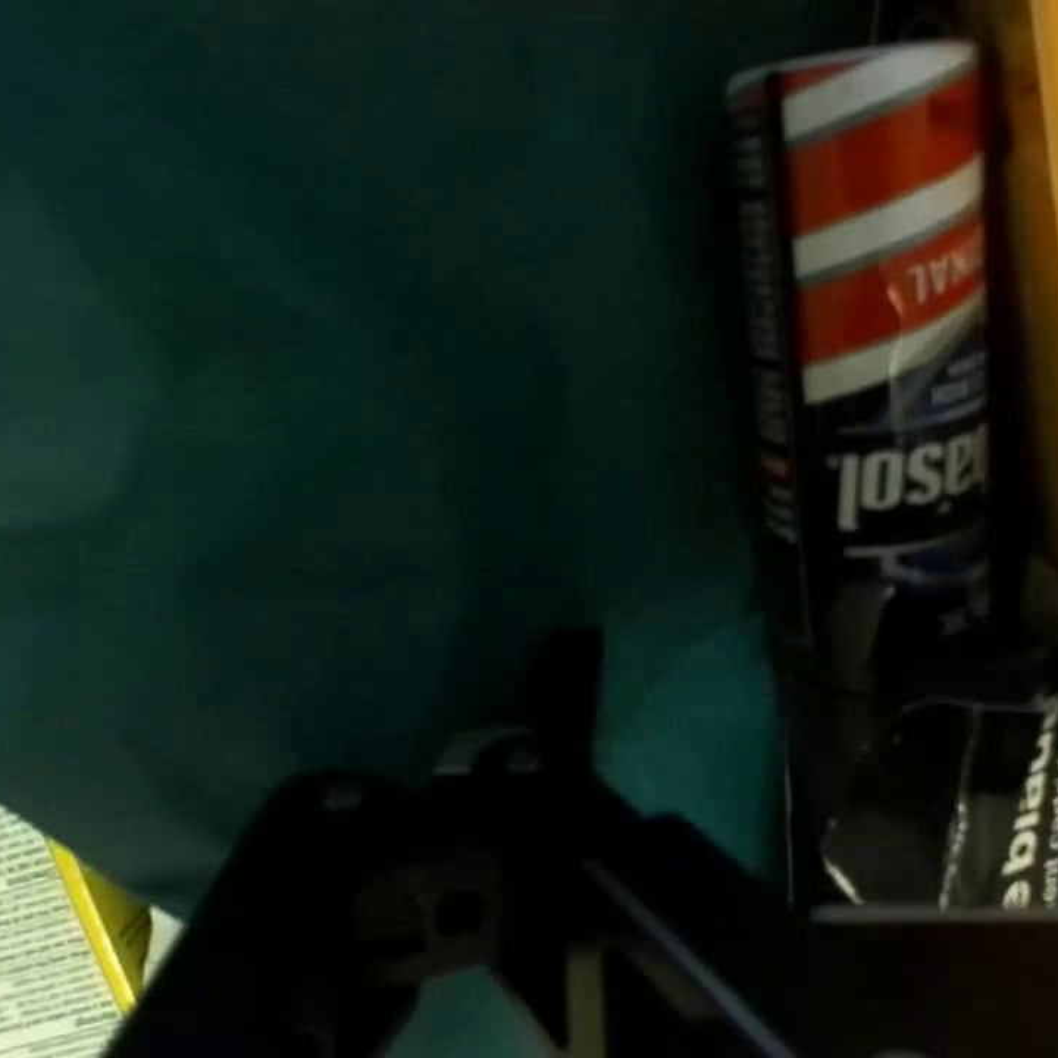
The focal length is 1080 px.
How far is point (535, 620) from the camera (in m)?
0.154
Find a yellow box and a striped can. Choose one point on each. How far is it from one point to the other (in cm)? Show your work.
Yellow box: at (6, 930), depth: about 20.9 cm
Striped can: at (855, 137), depth: about 12.3 cm
Offset in the image plane: about 19.2 cm
Depth offset = 20.9 - 12.3 = 8.6 cm
Straight-line distance = sqrt(offset in the image plane^2 + depth offset^2) = sqrt(19.2^2 + 8.6^2) = 21.0 cm
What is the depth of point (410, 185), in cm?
13.0
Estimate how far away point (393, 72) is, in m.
0.124
